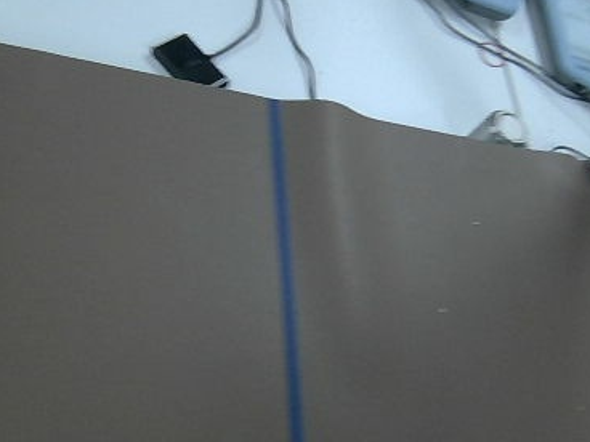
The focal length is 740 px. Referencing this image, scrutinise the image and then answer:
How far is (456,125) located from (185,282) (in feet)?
1.352

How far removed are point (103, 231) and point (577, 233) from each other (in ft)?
1.429

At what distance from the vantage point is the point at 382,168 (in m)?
0.663

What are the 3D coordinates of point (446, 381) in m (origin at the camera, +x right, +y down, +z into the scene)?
(0.122, 0.130, 0.599)

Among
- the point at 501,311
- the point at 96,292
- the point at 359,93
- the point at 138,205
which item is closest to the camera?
the point at 96,292

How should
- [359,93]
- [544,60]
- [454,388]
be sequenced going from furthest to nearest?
[544,60]
[359,93]
[454,388]

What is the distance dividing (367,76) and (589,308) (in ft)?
1.140

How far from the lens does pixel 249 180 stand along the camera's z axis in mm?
642

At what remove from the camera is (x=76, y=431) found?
0.459 metres

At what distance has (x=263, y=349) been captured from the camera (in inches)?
22.47

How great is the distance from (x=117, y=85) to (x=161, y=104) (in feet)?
0.125

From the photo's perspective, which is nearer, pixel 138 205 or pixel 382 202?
pixel 138 205

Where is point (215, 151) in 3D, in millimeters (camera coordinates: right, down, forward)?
(-67, -59, 632)

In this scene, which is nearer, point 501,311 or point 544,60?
point 501,311

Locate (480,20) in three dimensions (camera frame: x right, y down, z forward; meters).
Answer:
(0.238, -0.259, 0.956)

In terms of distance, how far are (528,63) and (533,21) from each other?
6.4 cm

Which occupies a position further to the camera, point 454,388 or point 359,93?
point 359,93

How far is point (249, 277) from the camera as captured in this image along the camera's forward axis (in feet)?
1.946

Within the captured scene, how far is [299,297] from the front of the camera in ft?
1.991

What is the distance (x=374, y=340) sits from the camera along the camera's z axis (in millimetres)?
599

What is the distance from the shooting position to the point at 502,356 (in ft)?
2.034

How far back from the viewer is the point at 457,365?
1.989 ft

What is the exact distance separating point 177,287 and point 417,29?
1.685ft
